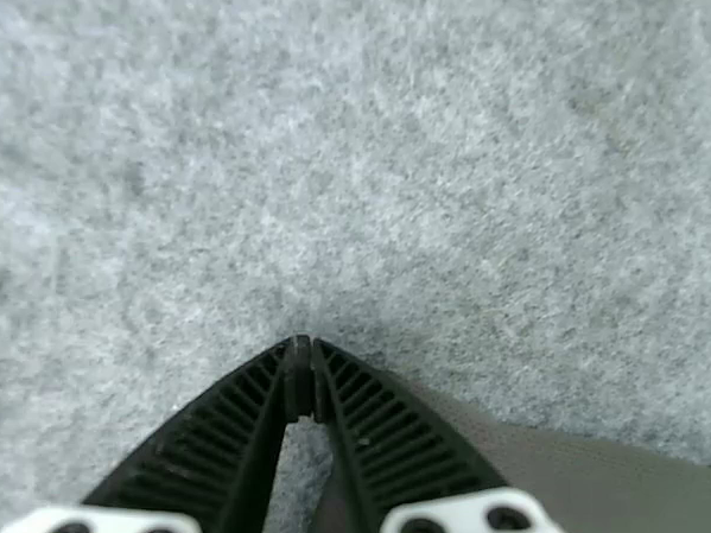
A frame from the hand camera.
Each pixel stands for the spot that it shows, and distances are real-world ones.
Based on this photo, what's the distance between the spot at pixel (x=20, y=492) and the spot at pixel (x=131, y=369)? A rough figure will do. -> From the spot at pixel (x=20, y=492) to the spot at pixel (x=131, y=369) it is 40 mm.
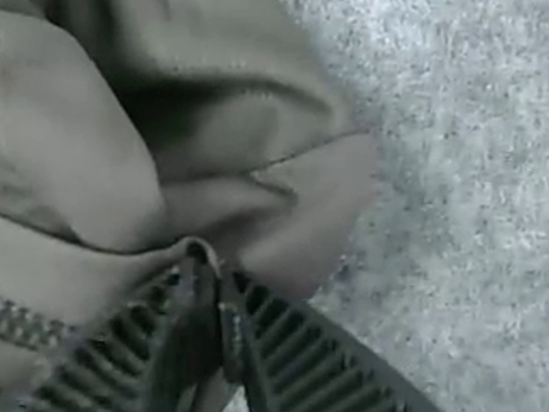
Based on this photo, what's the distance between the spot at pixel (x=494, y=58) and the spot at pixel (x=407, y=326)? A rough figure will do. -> From the spot at pixel (x=494, y=58) to the spot at pixel (x=407, y=326) it is 61 mm.
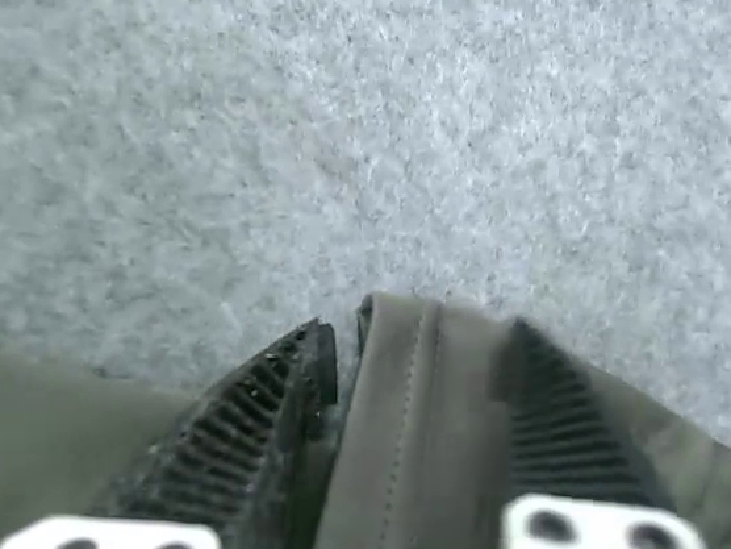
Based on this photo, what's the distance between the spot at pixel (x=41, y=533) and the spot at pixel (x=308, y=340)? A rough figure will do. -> From the spot at pixel (x=41, y=533) to the spot at pixel (x=308, y=340) it is 60 mm.
